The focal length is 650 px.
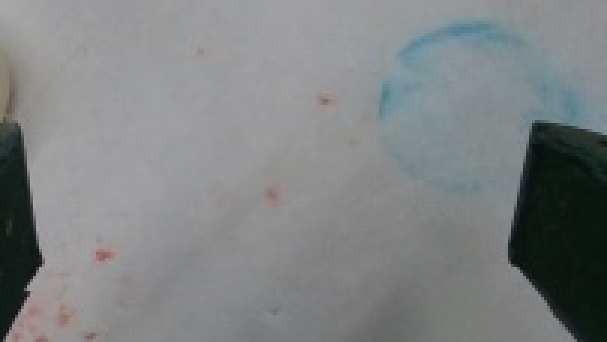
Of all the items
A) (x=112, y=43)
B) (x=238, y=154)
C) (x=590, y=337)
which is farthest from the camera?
(x=112, y=43)

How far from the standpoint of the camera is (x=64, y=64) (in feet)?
0.643

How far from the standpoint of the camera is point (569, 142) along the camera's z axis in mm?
95

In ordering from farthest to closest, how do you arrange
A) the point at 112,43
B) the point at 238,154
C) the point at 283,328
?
the point at 112,43
the point at 238,154
the point at 283,328

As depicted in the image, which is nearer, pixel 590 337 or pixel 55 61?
pixel 590 337

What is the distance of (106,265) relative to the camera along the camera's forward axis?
0.158 meters

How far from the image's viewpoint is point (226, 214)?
15.9 centimetres

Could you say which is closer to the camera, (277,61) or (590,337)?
(590,337)

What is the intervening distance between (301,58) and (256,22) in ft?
0.067

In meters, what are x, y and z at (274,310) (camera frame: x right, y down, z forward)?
(-0.007, 0.031, 0.145)

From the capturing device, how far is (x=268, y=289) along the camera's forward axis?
14.8cm

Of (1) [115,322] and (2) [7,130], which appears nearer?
(2) [7,130]

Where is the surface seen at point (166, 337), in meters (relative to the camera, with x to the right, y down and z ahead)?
(-0.032, 0.039, 0.146)

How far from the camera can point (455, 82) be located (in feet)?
0.546

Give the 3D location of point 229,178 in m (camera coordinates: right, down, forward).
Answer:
(-0.019, 0.002, 0.165)

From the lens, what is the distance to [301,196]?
0.158m

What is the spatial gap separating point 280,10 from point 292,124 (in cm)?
4.0

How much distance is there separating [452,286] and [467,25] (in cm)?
7.1

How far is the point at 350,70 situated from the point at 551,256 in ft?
0.293

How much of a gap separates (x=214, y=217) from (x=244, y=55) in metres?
0.050

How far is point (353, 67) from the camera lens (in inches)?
6.88

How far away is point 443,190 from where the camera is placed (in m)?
0.153

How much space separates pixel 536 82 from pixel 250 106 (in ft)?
0.231
